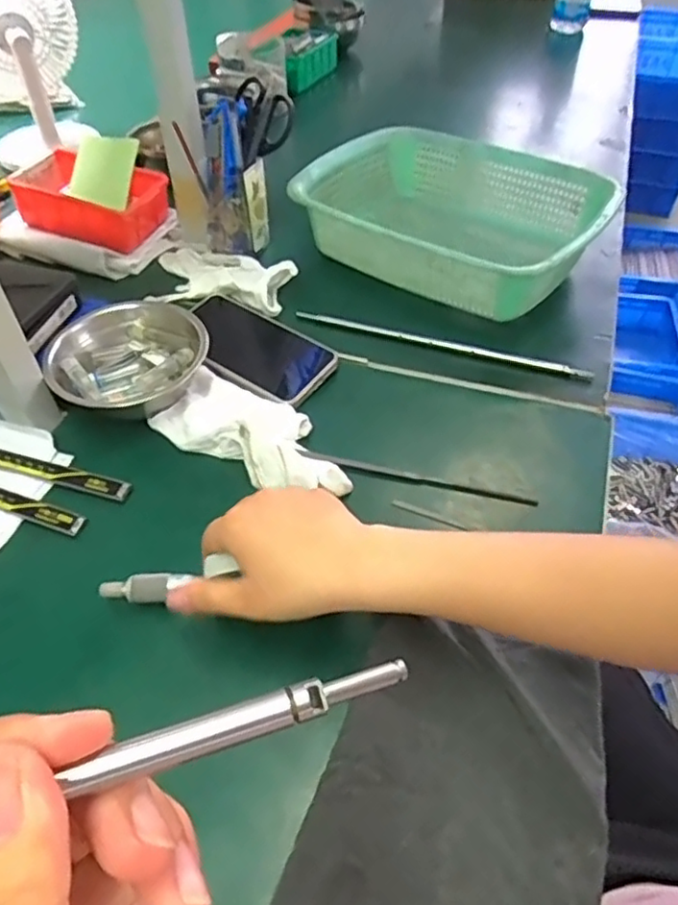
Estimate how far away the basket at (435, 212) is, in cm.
65.7
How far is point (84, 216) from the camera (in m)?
0.67
